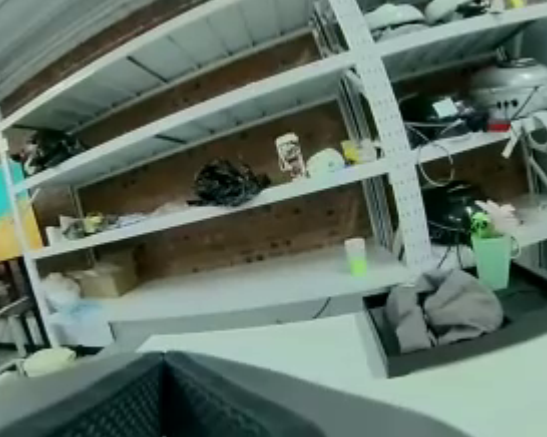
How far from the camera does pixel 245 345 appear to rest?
1.930ft

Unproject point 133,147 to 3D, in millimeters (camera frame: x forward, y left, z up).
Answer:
(1329, 664, 351)

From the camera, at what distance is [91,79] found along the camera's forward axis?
1281mm

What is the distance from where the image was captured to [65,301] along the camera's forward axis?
144.2 centimetres

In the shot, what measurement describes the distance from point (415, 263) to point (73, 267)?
2228mm

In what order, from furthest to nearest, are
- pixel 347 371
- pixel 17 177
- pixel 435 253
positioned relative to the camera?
pixel 17 177 → pixel 435 253 → pixel 347 371

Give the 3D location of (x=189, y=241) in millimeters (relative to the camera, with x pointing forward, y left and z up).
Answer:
(1928, 541, -155)

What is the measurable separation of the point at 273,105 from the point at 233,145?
391mm

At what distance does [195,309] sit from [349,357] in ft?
3.194

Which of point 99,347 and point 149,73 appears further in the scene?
point 99,347

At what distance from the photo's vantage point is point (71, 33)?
1.655 metres

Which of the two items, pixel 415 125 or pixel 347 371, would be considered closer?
pixel 347 371

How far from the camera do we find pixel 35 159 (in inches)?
48.99

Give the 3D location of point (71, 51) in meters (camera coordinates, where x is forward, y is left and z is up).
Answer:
(1.817, 1.507, 1.357)

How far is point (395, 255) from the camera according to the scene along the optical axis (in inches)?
55.15

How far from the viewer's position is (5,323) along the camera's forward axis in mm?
2151

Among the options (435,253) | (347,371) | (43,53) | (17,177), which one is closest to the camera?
(347,371)

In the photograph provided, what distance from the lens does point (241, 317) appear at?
6.164 ft

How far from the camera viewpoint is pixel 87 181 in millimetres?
1870

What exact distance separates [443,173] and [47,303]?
2.384m

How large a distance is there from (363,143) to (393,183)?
275 millimetres

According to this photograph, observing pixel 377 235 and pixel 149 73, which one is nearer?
pixel 149 73

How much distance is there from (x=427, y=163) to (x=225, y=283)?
125.4 centimetres
